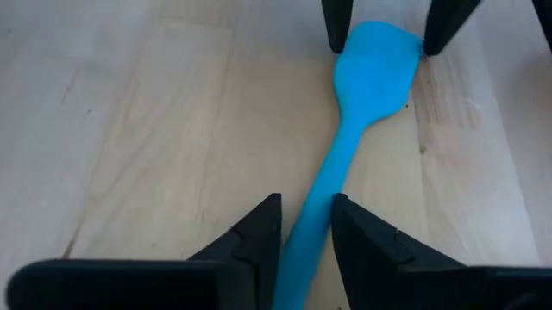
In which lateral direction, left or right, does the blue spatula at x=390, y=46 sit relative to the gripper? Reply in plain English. To reach the blue spatula at x=390, y=46, the hand has to go right.
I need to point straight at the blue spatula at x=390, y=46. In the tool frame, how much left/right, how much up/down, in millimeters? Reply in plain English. The sideways and vertical offset from the gripper's axis to the blue spatula at x=390, y=46 is 45 millimeters to the right and 60 millimeters up.
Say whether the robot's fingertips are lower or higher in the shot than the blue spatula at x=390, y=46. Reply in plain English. The robot's fingertips are lower in the shot.
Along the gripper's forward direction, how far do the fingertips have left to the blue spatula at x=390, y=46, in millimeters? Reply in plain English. The blue spatula at x=390, y=46 lies ahead of the gripper tips, along the gripper axis, by 51 millimeters.
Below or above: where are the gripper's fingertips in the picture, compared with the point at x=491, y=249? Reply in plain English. The gripper's fingertips appear above the point at x=491, y=249 in the picture.
